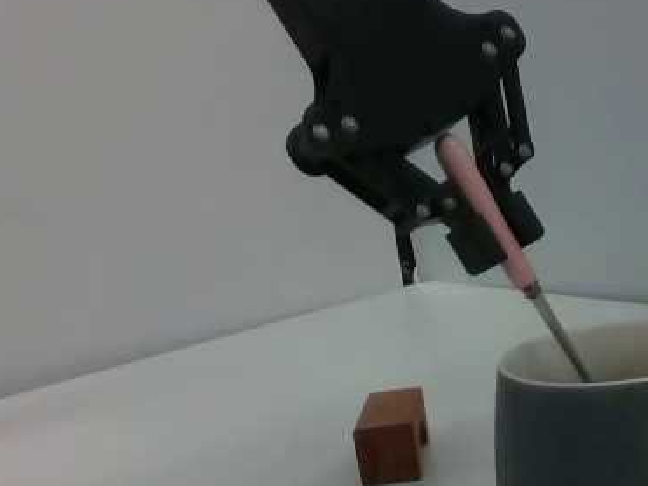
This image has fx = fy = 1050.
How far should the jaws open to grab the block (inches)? Around 1.5 inches.
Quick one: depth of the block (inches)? Around 21.4 inches.
